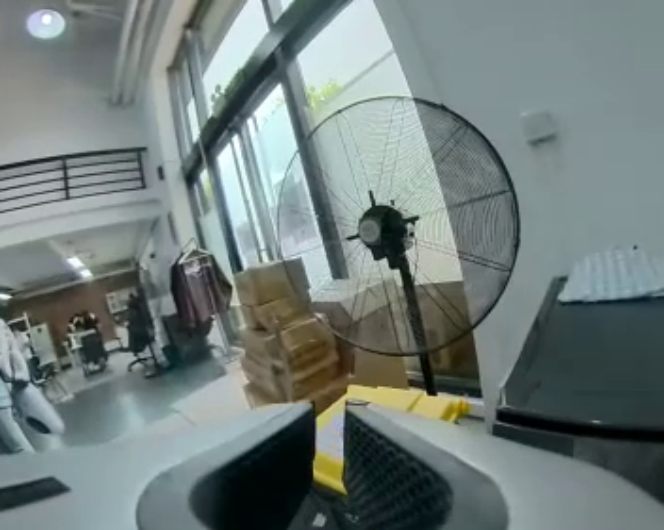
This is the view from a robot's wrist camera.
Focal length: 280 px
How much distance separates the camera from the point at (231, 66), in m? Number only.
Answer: 2.60
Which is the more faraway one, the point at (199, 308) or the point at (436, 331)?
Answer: point at (199, 308)
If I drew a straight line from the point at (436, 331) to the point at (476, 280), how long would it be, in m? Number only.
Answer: 0.21
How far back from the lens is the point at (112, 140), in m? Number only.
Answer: 4.23
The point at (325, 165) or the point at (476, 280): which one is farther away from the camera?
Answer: point at (325, 165)
